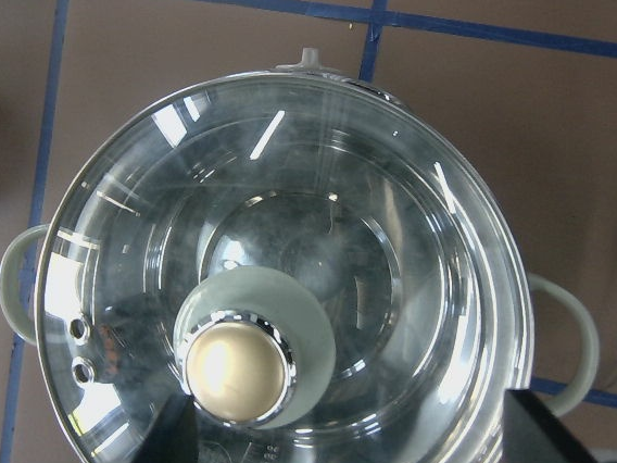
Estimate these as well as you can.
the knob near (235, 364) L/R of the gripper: left
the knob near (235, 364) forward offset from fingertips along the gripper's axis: 2.3 cm
